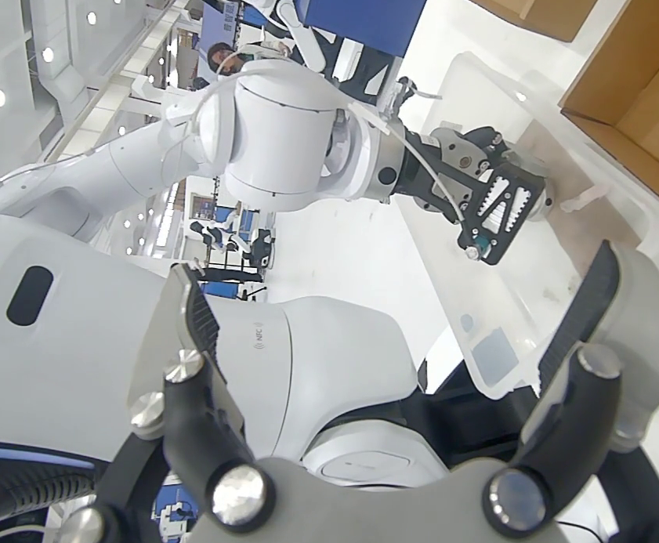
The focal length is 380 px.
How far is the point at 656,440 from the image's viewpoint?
0.833 feet

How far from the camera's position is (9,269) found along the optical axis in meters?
0.369

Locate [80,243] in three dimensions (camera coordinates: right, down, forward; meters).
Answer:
(-0.283, -0.034, 0.455)

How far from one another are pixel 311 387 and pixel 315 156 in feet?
1.007

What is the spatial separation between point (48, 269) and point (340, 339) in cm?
34.3

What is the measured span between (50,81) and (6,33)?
763 millimetres

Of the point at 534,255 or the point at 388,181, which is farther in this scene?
the point at 534,255

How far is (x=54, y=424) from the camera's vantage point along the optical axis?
364 millimetres

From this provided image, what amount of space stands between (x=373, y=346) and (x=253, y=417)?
18.7 cm

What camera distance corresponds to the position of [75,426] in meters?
0.373

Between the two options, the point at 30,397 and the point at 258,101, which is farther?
the point at 30,397

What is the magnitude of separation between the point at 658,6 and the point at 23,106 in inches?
216.37

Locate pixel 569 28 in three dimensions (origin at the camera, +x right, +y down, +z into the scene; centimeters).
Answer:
(24.2, -24.4, 32.7)

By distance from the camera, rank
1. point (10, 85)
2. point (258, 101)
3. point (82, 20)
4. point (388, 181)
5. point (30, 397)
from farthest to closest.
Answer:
1. point (82, 20)
2. point (10, 85)
3. point (30, 397)
4. point (388, 181)
5. point (258, 101)

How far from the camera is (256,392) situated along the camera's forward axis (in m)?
0.469

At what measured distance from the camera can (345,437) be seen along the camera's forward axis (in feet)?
1.603

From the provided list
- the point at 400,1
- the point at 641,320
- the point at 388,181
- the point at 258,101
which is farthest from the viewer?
the point at 400,1

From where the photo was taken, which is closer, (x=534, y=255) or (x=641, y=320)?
(x=641, y=320)

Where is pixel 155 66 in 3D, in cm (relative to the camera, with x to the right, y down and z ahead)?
(-241.7, -290.4, 525.7)

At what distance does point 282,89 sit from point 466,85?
24.9cm

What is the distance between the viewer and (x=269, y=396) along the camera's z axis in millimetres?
474

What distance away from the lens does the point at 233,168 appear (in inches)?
11.44

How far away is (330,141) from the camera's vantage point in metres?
0.292
